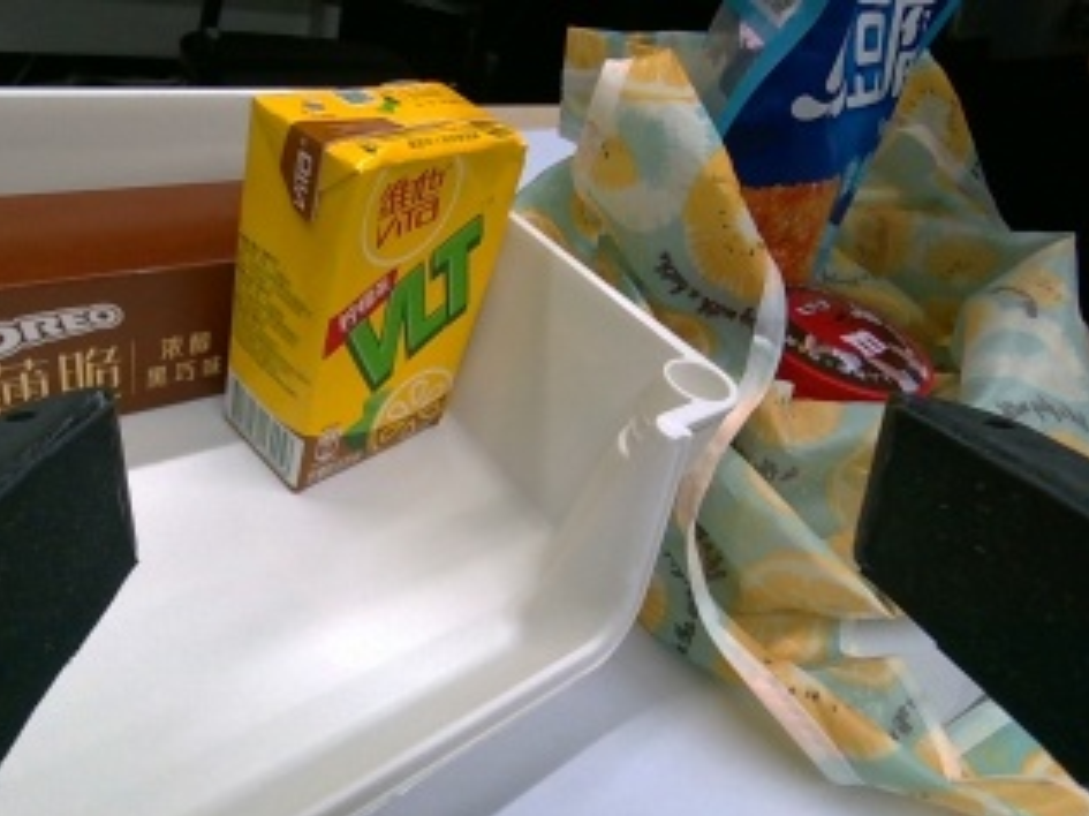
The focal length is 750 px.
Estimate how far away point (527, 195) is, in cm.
26.3
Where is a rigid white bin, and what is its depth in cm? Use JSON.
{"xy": [579, 520], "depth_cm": 20.1}
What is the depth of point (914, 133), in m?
0.32
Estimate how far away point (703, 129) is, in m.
0.21
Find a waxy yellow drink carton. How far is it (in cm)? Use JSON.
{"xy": [382, 281], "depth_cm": 19.9}
